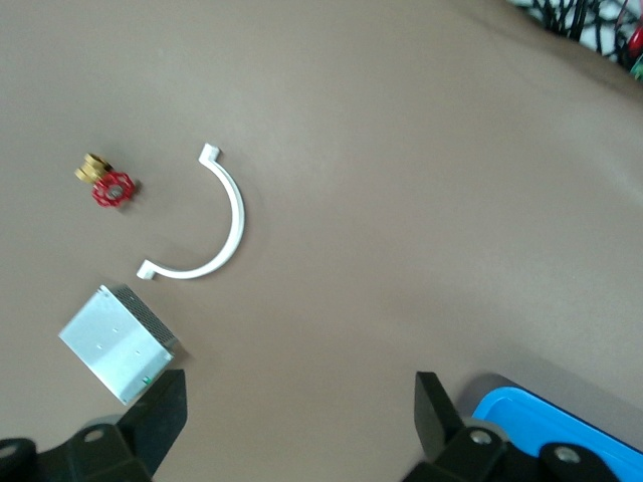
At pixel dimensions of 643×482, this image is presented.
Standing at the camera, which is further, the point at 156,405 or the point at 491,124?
the point at 491,124

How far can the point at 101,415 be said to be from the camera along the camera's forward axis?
55.0 cm

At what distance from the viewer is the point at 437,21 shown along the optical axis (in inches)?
18.73

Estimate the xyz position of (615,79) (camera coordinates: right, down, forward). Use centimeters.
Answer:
(34.6, -19.7, 45.9)

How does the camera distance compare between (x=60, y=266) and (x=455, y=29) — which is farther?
(x=60, y=266)

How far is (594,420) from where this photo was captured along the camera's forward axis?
484 mm

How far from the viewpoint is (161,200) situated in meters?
0.525

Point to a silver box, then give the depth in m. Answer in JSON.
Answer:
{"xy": [115, 340], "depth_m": 0.504}

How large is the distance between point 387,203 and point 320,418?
29.8 centimetres

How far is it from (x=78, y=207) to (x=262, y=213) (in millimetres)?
262

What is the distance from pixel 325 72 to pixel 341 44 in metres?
0.040

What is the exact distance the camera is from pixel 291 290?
1.684ft

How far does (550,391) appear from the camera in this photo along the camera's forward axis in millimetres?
487

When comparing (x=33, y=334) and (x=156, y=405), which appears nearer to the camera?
(x=156, y=405)

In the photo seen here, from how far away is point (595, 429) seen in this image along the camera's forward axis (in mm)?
453

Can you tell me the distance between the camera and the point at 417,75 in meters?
0.482

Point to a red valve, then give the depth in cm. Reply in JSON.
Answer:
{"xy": [109, 187], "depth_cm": 48.9}

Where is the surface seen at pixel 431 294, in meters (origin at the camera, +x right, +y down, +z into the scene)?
(0.136, 0.063, 0.496)

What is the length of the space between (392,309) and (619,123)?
0.353m
